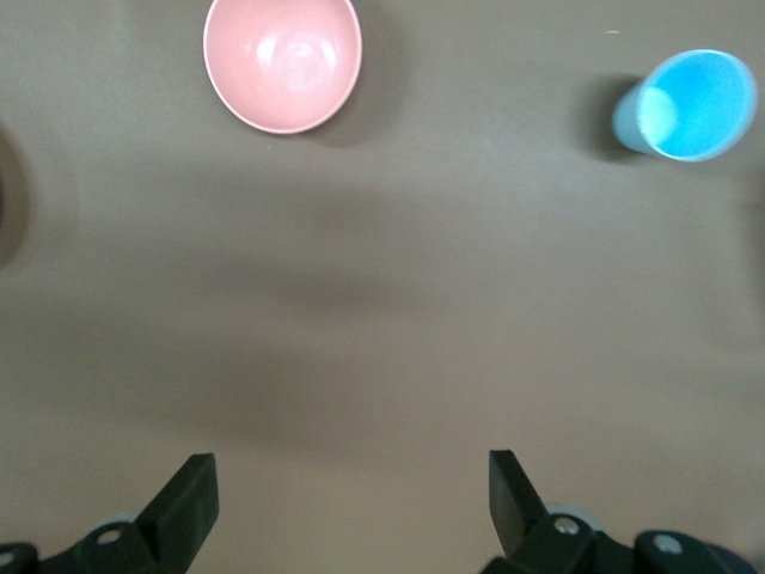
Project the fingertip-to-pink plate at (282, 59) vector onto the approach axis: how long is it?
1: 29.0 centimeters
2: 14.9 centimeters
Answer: 1: 29.0 centimeters
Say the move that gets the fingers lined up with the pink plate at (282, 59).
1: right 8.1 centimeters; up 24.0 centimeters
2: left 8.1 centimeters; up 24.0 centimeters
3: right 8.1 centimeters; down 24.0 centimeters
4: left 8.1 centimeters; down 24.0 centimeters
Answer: 2: left 8.1 centimeters; up 24.0 centimeters
